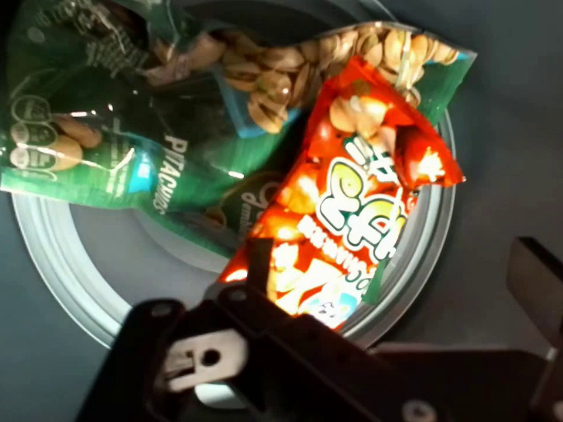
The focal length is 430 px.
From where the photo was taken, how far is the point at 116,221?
250mm

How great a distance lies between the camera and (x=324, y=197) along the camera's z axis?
18.3 centimetres

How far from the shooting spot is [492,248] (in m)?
0.21

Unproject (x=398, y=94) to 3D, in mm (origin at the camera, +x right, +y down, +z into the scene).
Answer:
(52, -52, 187)

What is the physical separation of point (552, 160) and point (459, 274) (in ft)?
0.24

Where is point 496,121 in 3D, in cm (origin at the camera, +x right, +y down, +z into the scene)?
(10.5, -4.4, 20.3)

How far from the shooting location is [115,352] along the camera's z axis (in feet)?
0.32

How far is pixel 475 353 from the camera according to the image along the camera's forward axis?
9.3cm

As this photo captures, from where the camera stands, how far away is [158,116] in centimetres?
18.3

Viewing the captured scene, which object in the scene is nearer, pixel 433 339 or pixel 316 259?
pixel 316 259

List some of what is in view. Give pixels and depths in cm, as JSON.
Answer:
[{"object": "orange-red packet", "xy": [341, 206], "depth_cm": 18.6}, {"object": "green packet", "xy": [108, 135], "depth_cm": 18.3}]

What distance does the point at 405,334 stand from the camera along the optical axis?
0.762 feet

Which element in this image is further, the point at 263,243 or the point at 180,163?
the point at 180,163

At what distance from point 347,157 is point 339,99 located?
0.079ft

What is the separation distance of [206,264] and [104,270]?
56 millimetres

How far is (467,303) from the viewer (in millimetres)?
210

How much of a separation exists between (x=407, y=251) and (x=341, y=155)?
0.09 metres
